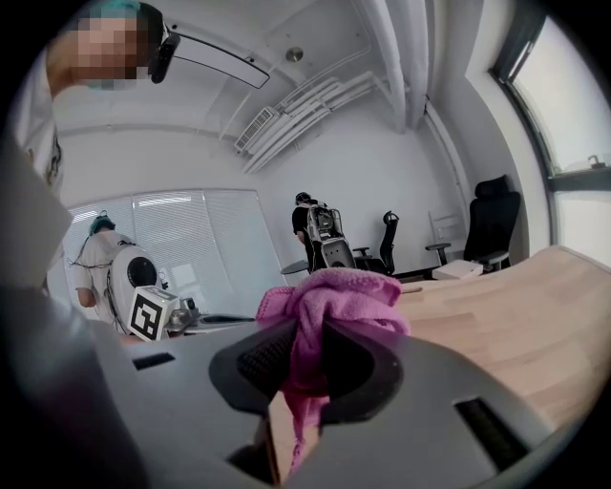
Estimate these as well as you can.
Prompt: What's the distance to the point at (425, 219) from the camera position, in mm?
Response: It's about 1524 mm away.

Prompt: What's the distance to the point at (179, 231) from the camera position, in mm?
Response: It's about 1595 mm away.

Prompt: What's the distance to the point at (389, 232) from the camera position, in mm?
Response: It's about 1563 mm away.

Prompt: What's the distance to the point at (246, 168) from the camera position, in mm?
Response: It's about 2441 mm away.

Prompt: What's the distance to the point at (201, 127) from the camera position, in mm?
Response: It's about 1672 mm away.

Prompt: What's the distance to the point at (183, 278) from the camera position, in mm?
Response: It's about 1545 mm away.

